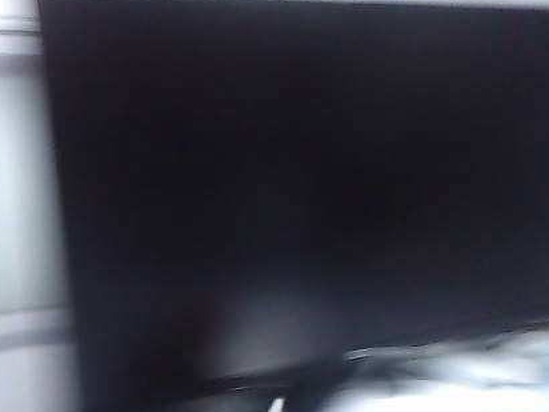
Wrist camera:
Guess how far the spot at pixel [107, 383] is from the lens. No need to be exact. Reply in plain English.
The range from the camera to the spot at pixel [107, 383] is 49 centimeters.
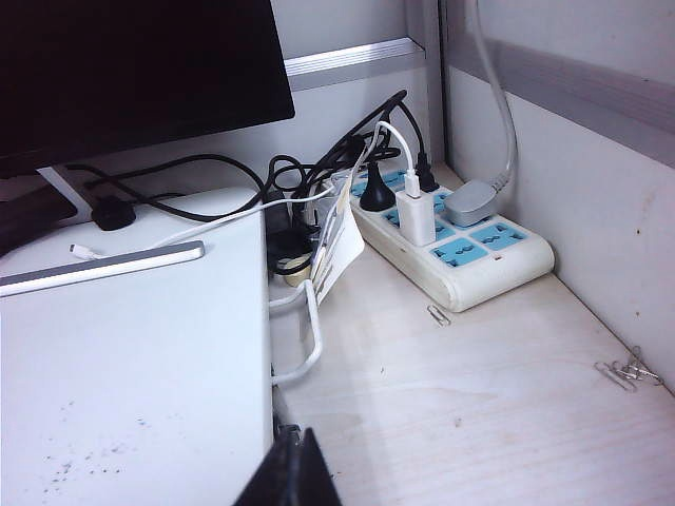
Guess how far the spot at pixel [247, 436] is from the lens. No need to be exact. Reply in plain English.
The range from the camera to the spot at pixel [247, 436] is 23 centimeters.
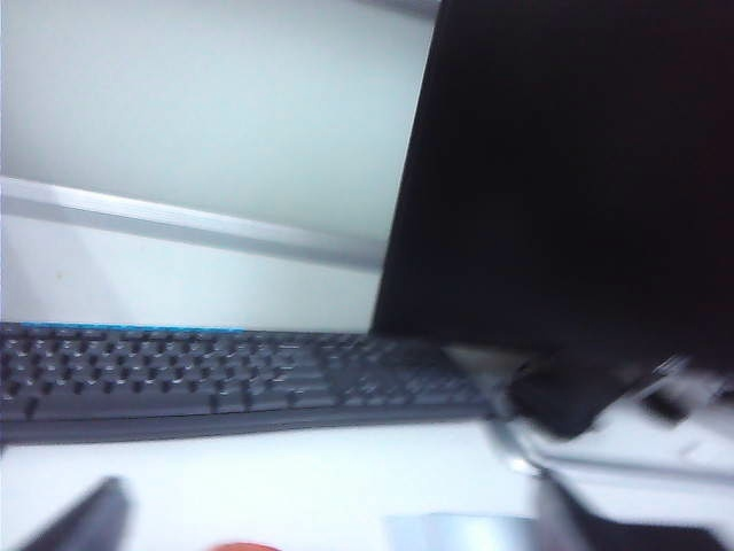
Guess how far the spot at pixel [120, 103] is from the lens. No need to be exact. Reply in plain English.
The range from the camera to the spot at pixel [120, 103] is 51 centimeters.
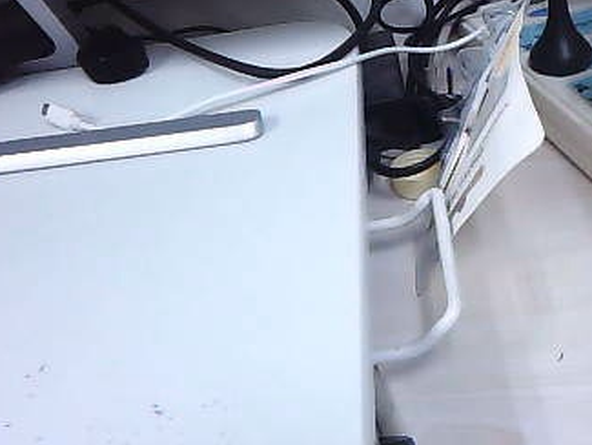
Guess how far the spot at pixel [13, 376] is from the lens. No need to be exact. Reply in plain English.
The range from the camera to the spot at pixel [13, 376] is 30 centimeters.
